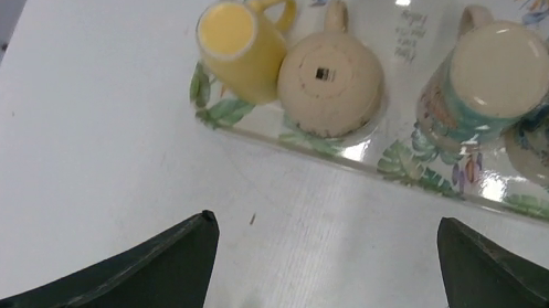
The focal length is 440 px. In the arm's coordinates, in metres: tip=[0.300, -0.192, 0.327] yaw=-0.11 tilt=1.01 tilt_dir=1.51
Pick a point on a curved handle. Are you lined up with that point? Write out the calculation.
Curved handle: at (337, 13)
Spot straight below the gripper: (361, 228)
Error right in the image ≈ -0.020 m
Error up in the image ≈ 0.201 m
Image right, in the arm's axes = (cos(yaw), sin(yaw)) = (cos(-0.11), sin(-0.11)) = (0.994, -0.110)
Image up, in the arm's axes = (-sin(yaw), cos(yaw)) = (0.110, 0.994)
Move = error right · image right + error up · image up = -0.020 · (0.994, -0.110) + 0.201 · (0.110, 0.994) = (0.002, 0.202) m
Goal = tip + move = (0.300, -0.192) + (0.002, 0.202) = (0.302, 0.010) m
Length of the move = √(0.002² + 0.202²) = 0.202 m
Lined up (within 0.02 m)? 0.202 ≥ 0.02, so no
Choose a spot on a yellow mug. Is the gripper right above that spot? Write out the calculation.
Yellow mug: at (242, 44)
Spot straight below the gripper: (361, 228)
Error right in the image ≈ -0.099 m
Error up in the image ≈ 0.157 m
Image right, in the arm's axes = (cos(yaw), sin(yaw)) = (cos(-0.11), sin(-0.11)) = (0.994, -0.110)
Image up, in the arm's axes = (-sin(yaw), cos(yaw)) = (0.110, 0.994)
Move = error right · image right + error up · image up = -0.099 · (0.994, -0.110) + 0.157 · (0.110, 0.994) = (-0.081, 0.167) m
Goal = tip + move = (0.300, -0.192) + (-0.081, 0.167) = (0.219, -0.025) m
Length of the move = √((-0.081)² + 0.167²) = 0.186 m
Lined up (within 0.02 m)? 0.186 ≥ 0.02, so no
